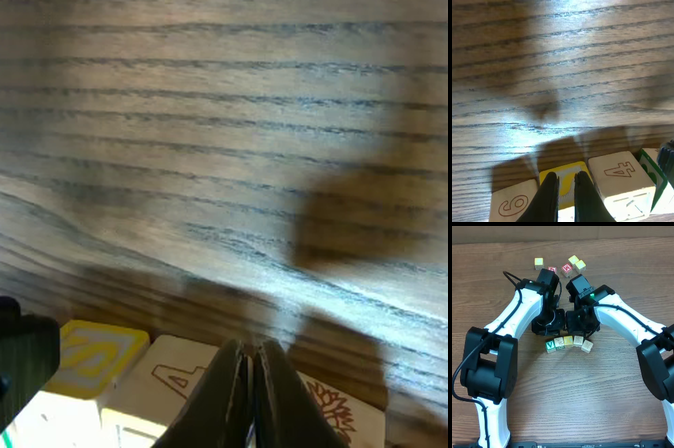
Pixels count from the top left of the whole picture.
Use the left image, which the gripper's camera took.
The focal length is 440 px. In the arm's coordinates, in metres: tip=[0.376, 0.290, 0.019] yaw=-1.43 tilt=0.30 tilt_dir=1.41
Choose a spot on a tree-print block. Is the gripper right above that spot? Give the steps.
Tree-print block: at (345, 409)
Going straight down, the gripper lands at: (273, 304)
Offset right in the picture ≈ 0.021 m
Offset up in the picture ≈ -0.024 m
Picture right, in the arm's axes = (cos(yaw), sin(yaw)) = (cos(-1.43), sin(-1.43)) = (0.140, -0.990)
Picture up, in the arm's axes = (-sin(yaw), cos(yaw)) = (0.990, 0.140)
Move = offset right · picture right + offset up · picture up = 0.021 · (0.140, -0.990) + (-0.024) · (0.990, 0.140) = (-0.021, -0.024) m
Target = tip + move = (0.376, 0.290) + (-0.021, -0.024) = (0.355, 0.266) m
Distance to move = √((-0.021)² + (-0.024)²) = 0.032 m
Lined up (within 0.02 m)? 0.032 ≥ 0.02, so no
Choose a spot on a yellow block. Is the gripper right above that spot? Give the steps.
Yellow block: at (100, 353)
Going straight down, the gripper lands at: (273, 304)
Offset right in the picture ≈ -0.046 m
Offset up in the picture ≈ -0.017 m
Picture right, in the arm's axes = (cos(yaw), sin(yaw)) = (cos(-1.43), sin(-1.43)) = (0.140, -0.990)
Picture up, in the arm's axes = (-sin(yaw), cos(yaw)) = (0.990, 0.140)
Move = offset right · picture right + offset up · picture up = -0.046 · (0.140, -0.990) + (-0.017) · (0.990, 0.140) = (-0.023, 0.043) m
Target = tip + move = (0.376, 0.290) + (-0.023, 0.043) = (0.353, 0.333) m
Distance to move = √((-0.023)² + 0.043²) = 0.049 m
Lined up (within 0.02 m)? 0.049 ≥ 0.02, so no
